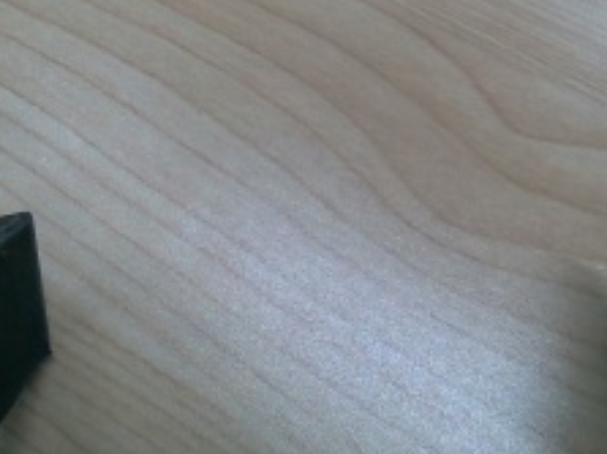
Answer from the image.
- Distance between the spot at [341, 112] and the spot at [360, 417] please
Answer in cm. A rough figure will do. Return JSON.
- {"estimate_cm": 6}
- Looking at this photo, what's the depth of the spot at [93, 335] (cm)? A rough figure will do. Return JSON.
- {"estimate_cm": 10}
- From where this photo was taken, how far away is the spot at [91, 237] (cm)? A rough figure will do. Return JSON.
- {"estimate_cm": 10}
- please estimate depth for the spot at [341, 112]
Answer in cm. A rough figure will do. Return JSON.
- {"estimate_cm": 12}
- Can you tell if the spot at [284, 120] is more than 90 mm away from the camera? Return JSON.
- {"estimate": true}
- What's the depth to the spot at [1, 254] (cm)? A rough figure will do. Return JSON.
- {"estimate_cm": 7}
